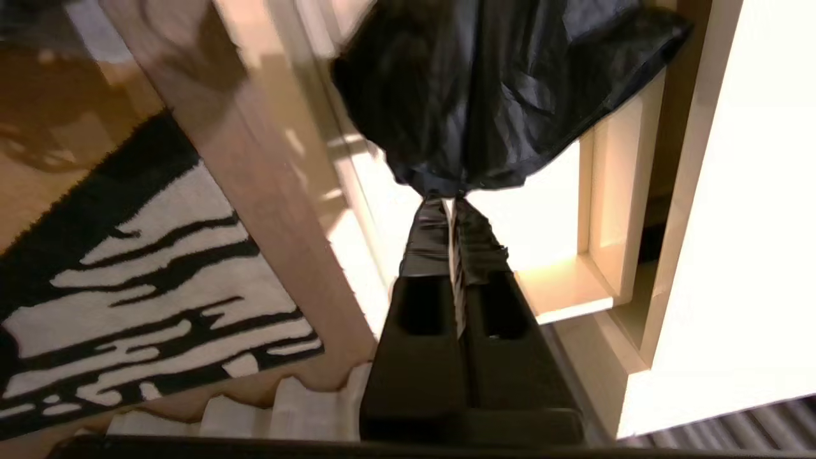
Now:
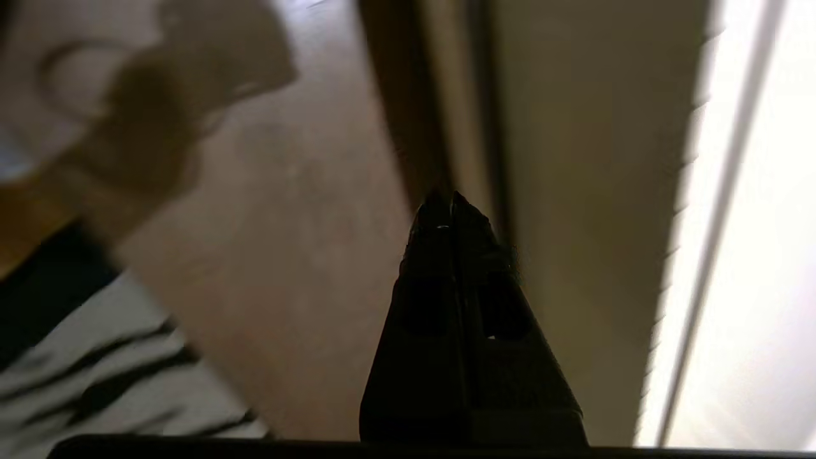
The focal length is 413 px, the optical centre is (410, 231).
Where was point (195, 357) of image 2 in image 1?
[256, 249]
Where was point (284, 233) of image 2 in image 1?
hidden
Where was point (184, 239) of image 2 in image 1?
[254, 135]
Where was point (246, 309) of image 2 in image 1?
[302, 209]
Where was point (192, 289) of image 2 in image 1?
[258, 184]
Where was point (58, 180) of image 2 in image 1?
[155, 68]
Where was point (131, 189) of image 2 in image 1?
[213, 82]
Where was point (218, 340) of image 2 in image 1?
[276, 236]
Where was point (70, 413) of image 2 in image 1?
[153, 285]
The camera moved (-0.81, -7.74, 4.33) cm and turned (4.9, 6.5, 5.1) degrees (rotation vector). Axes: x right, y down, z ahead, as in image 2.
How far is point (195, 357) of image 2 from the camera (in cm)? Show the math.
Same point in image 1: (256, 249)
Lens distortion: small
Without the rotation = (256, 249) rotated by (-4.9, -6.5, -5.1) degrees = (202, 303)
Parallax in y = 303 - 357 = -54 px
Pixels from centre = 303 - 231 = 72 px
Depth = (focal length · move down - pixels from centre · move ahead) / parallax = (413 · (-7.74) - 72 · 4.33) / (-54) = (-3196.62 - 311.76) / (-54) = -3508.38 / (-54) = 65.0 cm
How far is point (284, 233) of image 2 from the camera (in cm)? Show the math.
Same point in image 1: hidden, so can't triangulate
Depth by eye ≈ 58.7 cm
